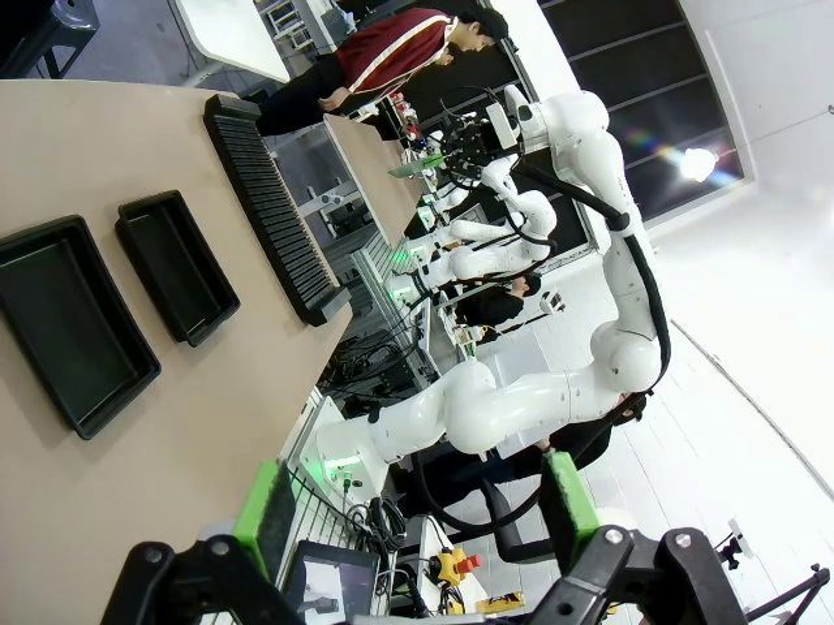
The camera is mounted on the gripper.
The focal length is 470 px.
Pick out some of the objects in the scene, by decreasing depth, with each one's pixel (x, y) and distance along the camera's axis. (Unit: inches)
- white table: [433, 538], 46.5 in
- white table: [233, 33], 41.5 in
- black slotted rack: [270, 208], 34.0 in
- black plastic tray: [166, 248], 22.0 in
- black plastic tray: [60, 302], 14.2 in

